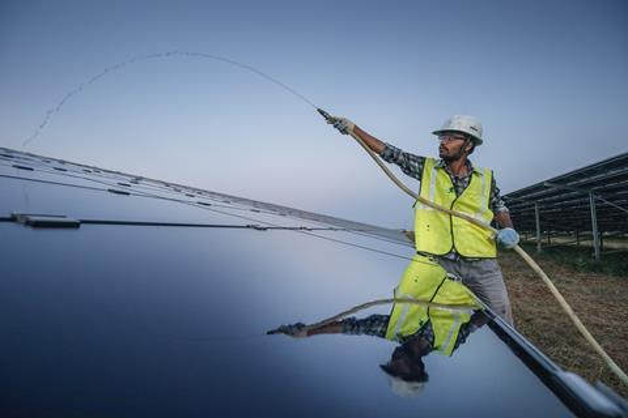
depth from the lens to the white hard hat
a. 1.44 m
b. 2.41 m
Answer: b
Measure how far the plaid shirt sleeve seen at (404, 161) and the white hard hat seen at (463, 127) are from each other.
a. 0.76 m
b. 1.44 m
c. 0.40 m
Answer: c
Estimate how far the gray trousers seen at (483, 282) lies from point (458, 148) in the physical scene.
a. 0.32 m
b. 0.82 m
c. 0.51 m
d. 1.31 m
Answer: b
